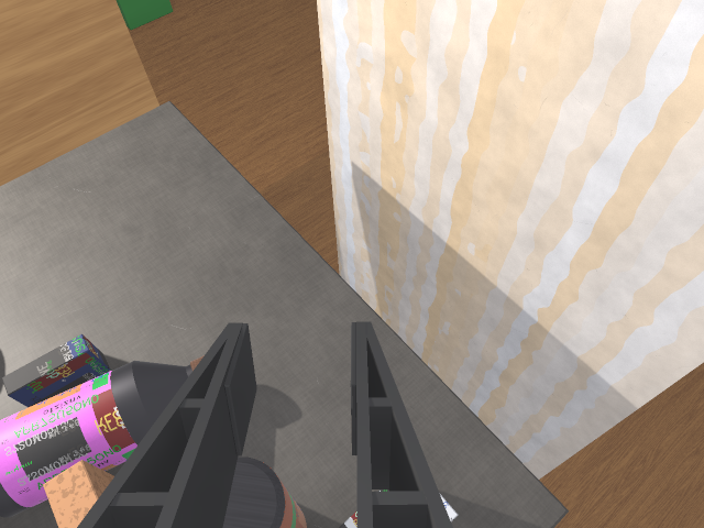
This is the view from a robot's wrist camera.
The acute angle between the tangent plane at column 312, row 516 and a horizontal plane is 0 degrees.
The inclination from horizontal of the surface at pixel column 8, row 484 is 45 degrees.
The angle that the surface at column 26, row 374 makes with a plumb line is 90 degrees.
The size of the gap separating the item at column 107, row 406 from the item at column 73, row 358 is 2 centimetres.
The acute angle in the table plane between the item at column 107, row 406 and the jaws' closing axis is 27 degrees.
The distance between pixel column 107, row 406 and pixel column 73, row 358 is 7 centimetres.
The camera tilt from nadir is 33 degrees.
